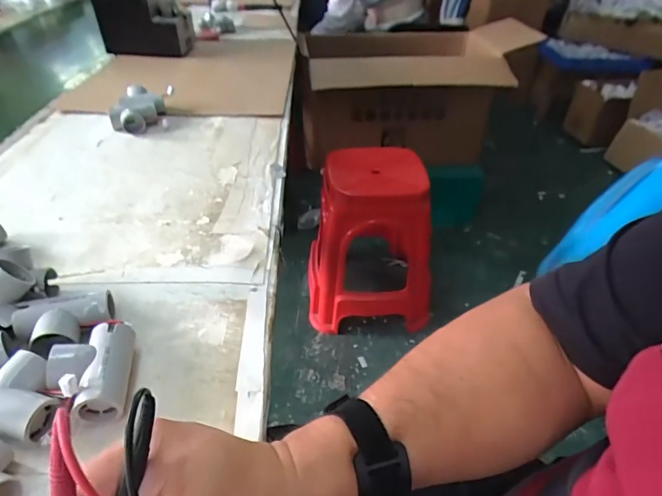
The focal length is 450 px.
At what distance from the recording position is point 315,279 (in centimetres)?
139.4

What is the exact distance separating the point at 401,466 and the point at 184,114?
720mm

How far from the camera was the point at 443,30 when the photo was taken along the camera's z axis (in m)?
1.858

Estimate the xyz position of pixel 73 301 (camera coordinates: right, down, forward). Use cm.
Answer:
(-22.3, 4.6, 38.4)

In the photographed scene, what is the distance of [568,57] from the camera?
246.5 centimetres

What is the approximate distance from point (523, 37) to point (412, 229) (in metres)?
0.982

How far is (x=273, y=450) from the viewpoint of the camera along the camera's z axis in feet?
0.861

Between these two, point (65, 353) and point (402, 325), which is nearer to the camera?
point (65, 353)

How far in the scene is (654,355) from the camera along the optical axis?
0.747ft

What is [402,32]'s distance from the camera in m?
1.939

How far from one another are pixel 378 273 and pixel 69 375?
1.397 m

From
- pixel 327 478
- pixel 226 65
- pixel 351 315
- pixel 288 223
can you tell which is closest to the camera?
pixel 327 478

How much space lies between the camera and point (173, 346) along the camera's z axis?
39.4 centimetres

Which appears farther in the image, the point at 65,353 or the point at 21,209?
the point at 21,209

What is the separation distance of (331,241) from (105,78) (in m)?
0.672

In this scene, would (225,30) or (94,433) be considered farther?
(225,30)

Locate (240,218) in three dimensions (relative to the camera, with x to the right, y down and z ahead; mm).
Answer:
(-111, -36, 546)

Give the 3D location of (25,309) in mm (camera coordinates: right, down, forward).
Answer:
(-260, 53, 377)

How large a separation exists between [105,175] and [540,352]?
58.4 cm

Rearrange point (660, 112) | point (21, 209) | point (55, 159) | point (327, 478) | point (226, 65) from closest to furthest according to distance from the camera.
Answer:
point (327, 478)
point (21, 209)
point (55, 159)
point (226, 65)
point (660, 112)

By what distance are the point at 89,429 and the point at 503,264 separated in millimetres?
1593

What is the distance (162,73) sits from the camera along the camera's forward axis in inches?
41.86

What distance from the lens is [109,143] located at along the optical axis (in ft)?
2.280
